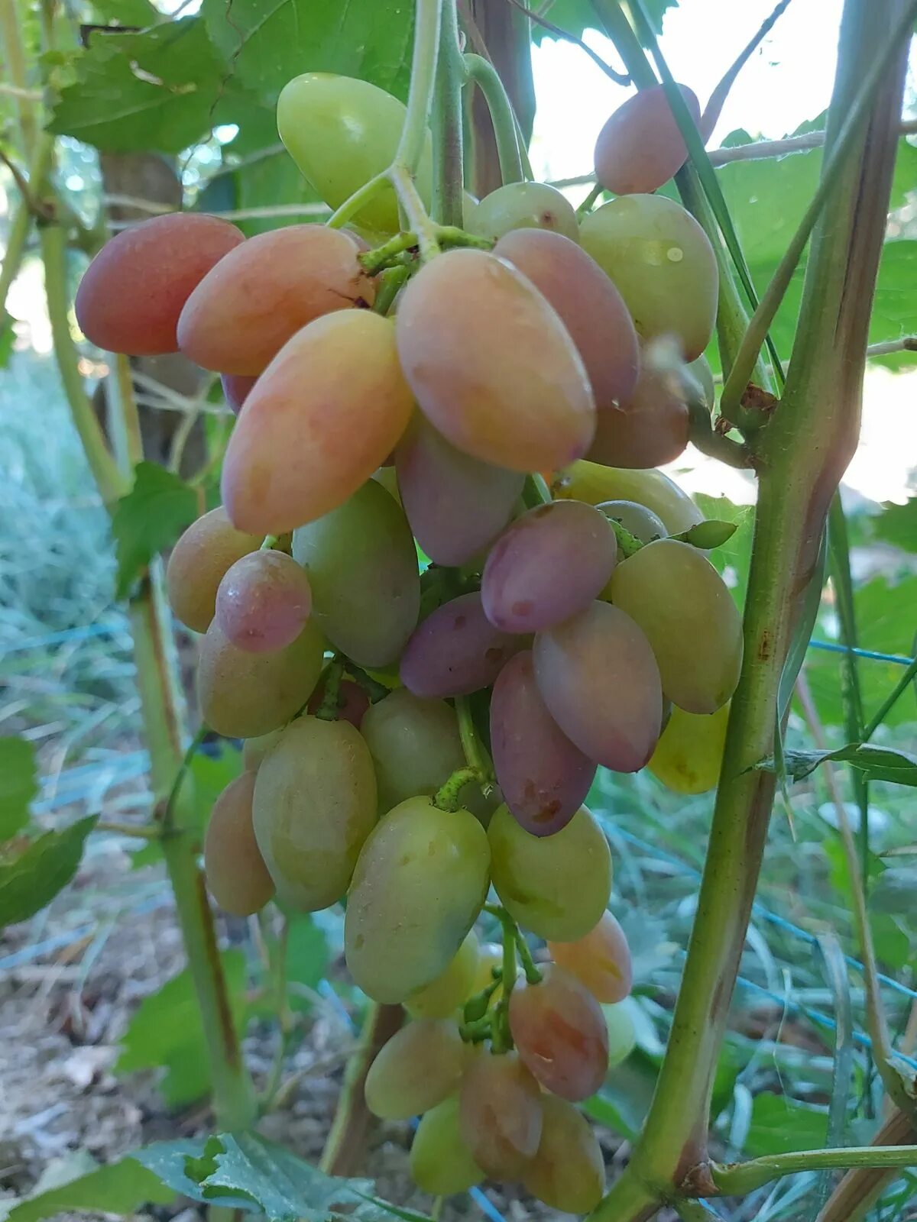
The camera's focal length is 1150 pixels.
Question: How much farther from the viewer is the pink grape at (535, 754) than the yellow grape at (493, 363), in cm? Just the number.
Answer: 3.9

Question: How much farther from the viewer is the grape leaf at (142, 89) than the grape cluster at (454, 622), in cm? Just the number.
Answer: 10.8

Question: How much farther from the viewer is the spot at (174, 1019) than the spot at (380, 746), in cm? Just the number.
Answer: 18.4

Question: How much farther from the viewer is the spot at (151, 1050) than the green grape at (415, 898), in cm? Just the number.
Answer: 20.4

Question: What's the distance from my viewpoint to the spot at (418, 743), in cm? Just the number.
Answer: 20.6

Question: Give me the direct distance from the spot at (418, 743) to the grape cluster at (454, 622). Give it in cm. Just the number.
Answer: 2.5

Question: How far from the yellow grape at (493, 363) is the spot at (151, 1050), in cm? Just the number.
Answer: 32.7

